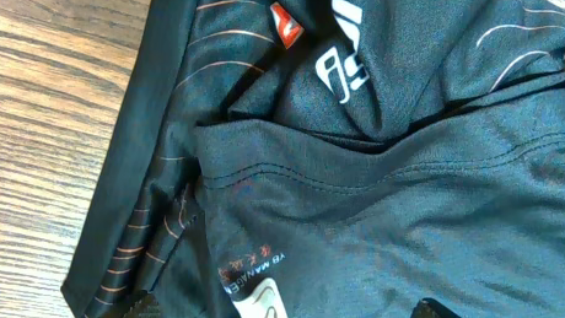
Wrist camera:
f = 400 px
* **the surface at [412, 154] distance from viewpoint:** 13.3 cm
* **the surface at [109, 210] distance from lens:** 15.1 cm
* **camera-to-surface at [22, 260] distance:** 16.0 cm
* **camera depth of the surface at [1, 6]:** 12.9 cm
